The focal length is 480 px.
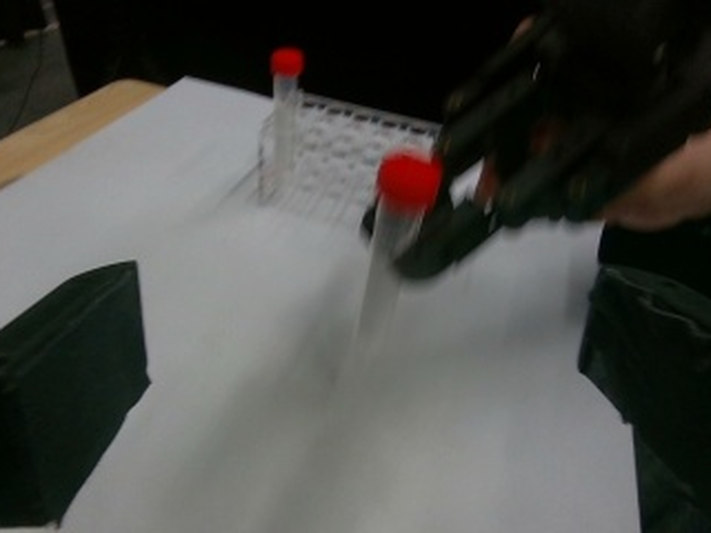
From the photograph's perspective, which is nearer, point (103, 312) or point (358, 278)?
point (103, 312)

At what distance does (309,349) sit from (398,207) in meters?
0.17

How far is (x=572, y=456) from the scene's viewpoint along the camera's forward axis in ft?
0.92

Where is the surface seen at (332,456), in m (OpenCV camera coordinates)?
(-0.013, 0.102, 0.259)

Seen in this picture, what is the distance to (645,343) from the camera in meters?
0.08

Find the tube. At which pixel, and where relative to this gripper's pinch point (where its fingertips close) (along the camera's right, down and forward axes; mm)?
(396,238), offset (13, -17, 62)

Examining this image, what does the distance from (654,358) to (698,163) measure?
174mm

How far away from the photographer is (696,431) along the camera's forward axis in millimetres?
68

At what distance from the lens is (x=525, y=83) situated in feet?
0.64

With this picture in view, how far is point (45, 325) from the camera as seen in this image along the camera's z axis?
0.07 metres

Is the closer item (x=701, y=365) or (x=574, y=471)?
(x=701, y=365)

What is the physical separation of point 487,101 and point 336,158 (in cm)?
21.6

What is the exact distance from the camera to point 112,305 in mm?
78

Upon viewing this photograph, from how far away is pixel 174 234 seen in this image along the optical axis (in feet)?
1.22

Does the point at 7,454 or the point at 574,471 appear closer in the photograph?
the point at 7,454

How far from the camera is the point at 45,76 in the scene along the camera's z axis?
1.85 m

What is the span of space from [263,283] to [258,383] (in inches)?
3.33

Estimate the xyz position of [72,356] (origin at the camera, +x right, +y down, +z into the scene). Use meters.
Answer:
(-0.042, 0.013, 0.067)
